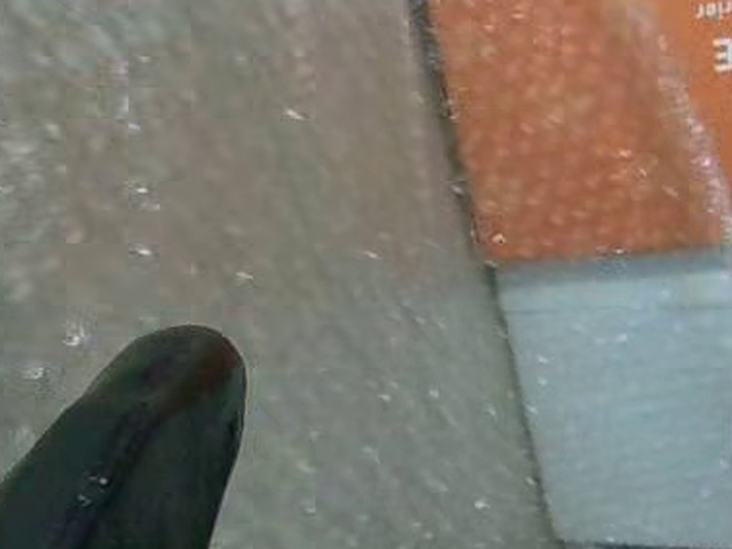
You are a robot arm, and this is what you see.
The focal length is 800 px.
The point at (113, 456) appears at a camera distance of 0.068 meters.
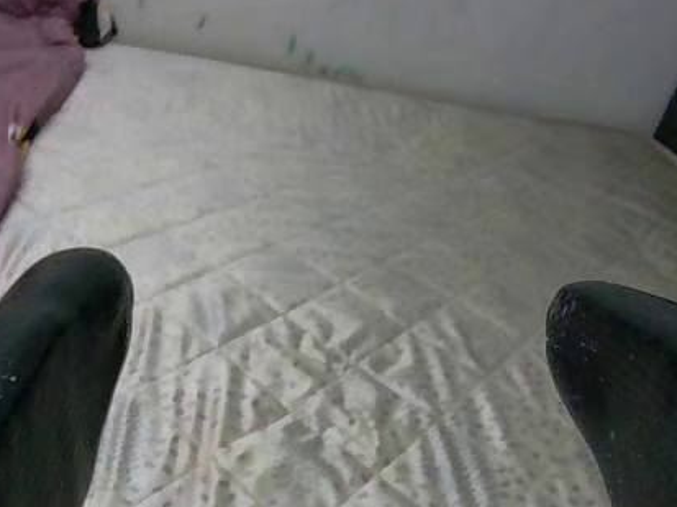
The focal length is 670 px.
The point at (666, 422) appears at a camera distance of 0.075 meters.
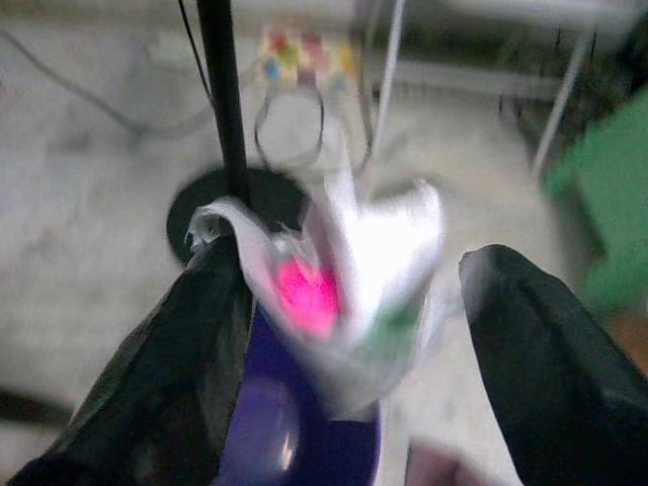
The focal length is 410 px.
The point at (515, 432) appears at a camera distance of 0.073 meters.
